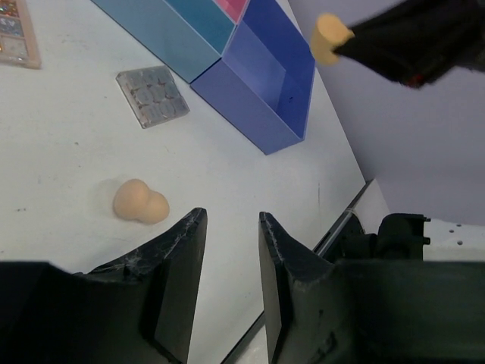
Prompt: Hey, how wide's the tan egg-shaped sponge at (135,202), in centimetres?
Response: 3 centimetres

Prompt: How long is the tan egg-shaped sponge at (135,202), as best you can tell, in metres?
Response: 0.05 metres

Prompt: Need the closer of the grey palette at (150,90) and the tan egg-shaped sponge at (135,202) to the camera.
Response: the tan egg-shaped sponge

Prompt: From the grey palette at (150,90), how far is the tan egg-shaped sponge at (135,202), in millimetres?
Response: 147 millimetres

